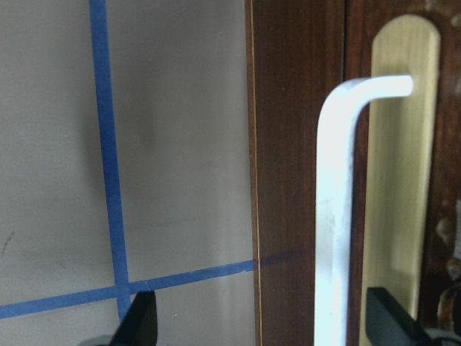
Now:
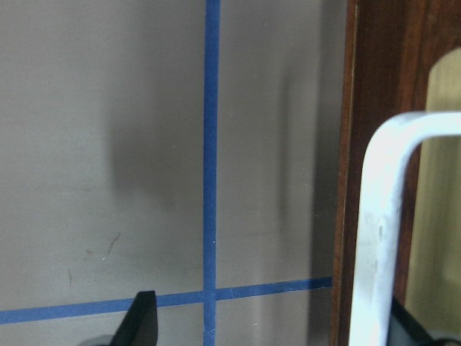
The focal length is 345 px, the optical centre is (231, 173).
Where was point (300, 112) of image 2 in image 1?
[204, 96]
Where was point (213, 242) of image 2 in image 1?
[121, 234]
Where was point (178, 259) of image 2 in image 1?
[83, 255]
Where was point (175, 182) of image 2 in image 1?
[72, 174]
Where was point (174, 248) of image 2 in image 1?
[77, 244]
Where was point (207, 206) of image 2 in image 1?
[111, 198]
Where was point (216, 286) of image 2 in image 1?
[129, 280]
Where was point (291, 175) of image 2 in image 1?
[200, 161]
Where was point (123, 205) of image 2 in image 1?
[14, 202]
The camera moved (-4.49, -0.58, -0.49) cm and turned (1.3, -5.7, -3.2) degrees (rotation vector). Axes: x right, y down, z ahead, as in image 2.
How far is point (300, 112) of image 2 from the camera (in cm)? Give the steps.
In image 1: (204, 96)
Lens distortion: small
Without the rotation = (204, 96) rotated by (-1.3, 5.7, 3.2) degrees = (242, 104)
Disparity in x = 242 - 300 = -58 px
Pixels from centre = 242 - 231 = 11 px
Depth = (focal length · move right - pixels from centre · move ahead) / disparity = (345 · (-4.49) - 11 · (-0.49)) / (-58) = (-1549.05 - (-5.39)) / (-58) = -1543.66 / (-58) = 26.6 cm
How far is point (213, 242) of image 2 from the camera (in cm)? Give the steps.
In image 1: (121, 234)
Lens distortion: small
Without the rotation = (121, 234) rotated by (-1.3, 5.7, 3.2) degrees = (154, 235)
Disparity in x = 154 - 213 = -59 px
Pixels from centre = 154 - 231 = -77 px
Depth = (focal length · move right - pixels from centre · move ahead) / disparity = (345 · (-4.49) - (-77) · (-0.49)) / (-59) = (-1549.05 - 37.73) / (-59) = -1586.78 / (-59) = 26.9 cm
